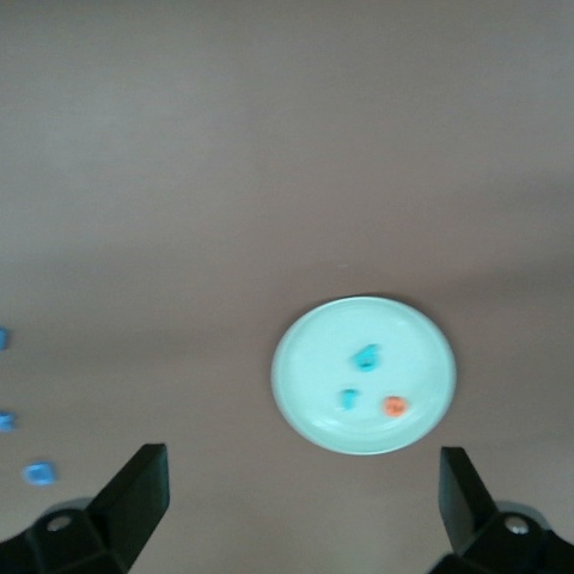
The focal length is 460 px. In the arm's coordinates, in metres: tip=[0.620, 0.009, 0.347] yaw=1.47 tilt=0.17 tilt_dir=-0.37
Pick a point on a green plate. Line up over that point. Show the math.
Green plate: pixel (312, 383)
Where the gripper would land: (339, 254)
Error right in the picture ≈ -0.034 m
Error up in the picture ≈ -0.153 m
Picture right, in the arm's axes = (cos(yaw), sin(yaw)) = (cos(1.47), sin(1.47)) = (0.101, 0.995)
Picture up, in the arm's axes = (-sin(yaw), cos(yaw)) = (-0.995, 0.101)
Move = error right * picture right + error up * picture up = -0.034 * (0.101, 0.995) + (-0.153) * (-0.995, 0.101) = (0.149, -0.049) m
New position = tip + move = (0.620, 0.009) + (0.149, -0.049) = (0.769, -0.040) m
Length of the move = sqrt(0.149^2 + (-0.049)^2) = 0.157 m
Lined up before the move (within 0.02 m)? 0.157 >= 0.02, so no
